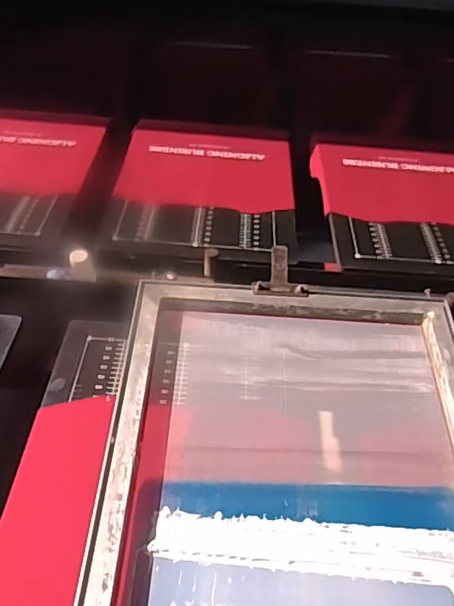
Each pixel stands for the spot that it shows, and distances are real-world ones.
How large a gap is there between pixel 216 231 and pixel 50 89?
41.71 inches

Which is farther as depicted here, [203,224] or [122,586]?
[203,224]

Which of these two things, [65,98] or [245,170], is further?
[65,98]

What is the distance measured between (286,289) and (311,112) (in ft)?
4.115

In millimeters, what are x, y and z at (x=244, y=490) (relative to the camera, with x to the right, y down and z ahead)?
(21, 222, 601)

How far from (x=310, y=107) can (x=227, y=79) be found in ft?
0.962

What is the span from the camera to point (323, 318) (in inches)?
31.27

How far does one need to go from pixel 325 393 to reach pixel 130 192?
0.673 meters

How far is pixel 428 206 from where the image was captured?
1215mm

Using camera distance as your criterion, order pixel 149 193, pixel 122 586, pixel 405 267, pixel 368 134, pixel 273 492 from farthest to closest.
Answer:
1. pixel 368 134
2. pixel 149 193
3. pixel 405 267
4. pixel 273 492
5. pixel 122 586

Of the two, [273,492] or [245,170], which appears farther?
[245,170]

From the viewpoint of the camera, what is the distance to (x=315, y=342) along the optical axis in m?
0.759

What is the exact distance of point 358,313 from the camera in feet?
2.578

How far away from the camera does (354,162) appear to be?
132.7cm

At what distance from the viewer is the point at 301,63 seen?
1.865 m

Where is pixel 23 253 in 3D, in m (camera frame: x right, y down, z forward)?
(-0.383, -0.091, 0.993)

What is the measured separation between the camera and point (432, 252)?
1.061 meters

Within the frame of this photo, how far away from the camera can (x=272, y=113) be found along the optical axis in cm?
193.3

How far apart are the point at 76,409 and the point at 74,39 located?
56.79 inches

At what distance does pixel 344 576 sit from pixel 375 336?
0.348 meters

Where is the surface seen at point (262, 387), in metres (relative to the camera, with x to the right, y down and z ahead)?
(0.053, 0.127, 0.772)

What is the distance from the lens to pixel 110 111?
1831 millimetres

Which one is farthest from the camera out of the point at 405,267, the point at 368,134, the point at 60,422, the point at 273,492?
the point at 368,134
